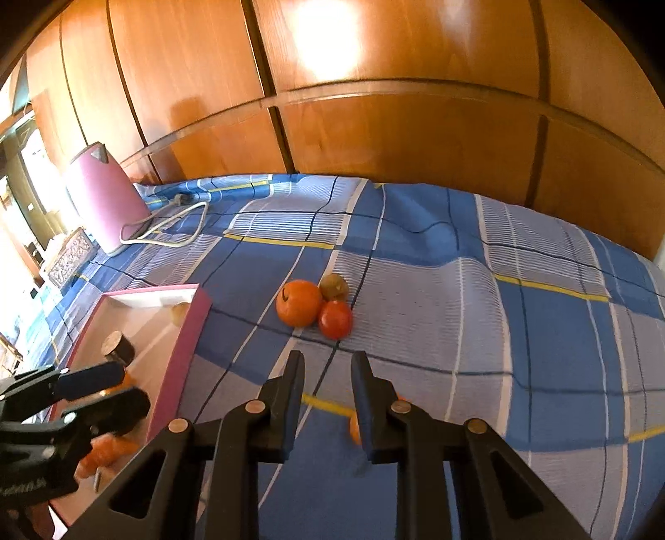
Prompt: closest to cam between the brown kiwi at pixel <333, 287> and the point at <150, 309>? Reply in plain English.
Response: The brown kiwi at pixel <333, 287> sits closer.

Prompt: closest to cam between the point at <328, 492> and the point at <423, 378>? Reply in plain English.
Response: The point at <328, 492> sits closer.

Prompt: closest to cam between the point at <334, 130> and the red fruit at pixel <336, 319>? Reply in plain English.
Response: The red fruit at pixel <336, 319> sits closer.

Prompt: closest to cam between the point at <480, 219> and the blue checked bedcover at pixel <520, 332>? Reply in plain English.
Response: The blue checked bedcover at pixel <520, 332> sits closer.

Prompt: closest to cam between the point at <255, 393> and the point at <353, 283>? Reply in plain English.
Response: The point at <255, 393> sits closer.

Prompt: Please compute the straight-line distance between the brown kiwi at pixel <333, 287> and the red fruit at pixel <336, 319>. I need it in centimetres. Reply in plain English.
Response: 3.3 cm

Prompt: Length of the straight line joining the blue checked bedcover at pixel <520, 332> and the point at <150, 309> (centimetres)? Reply in plain English.
Response: The distance is about 38.5 cm.

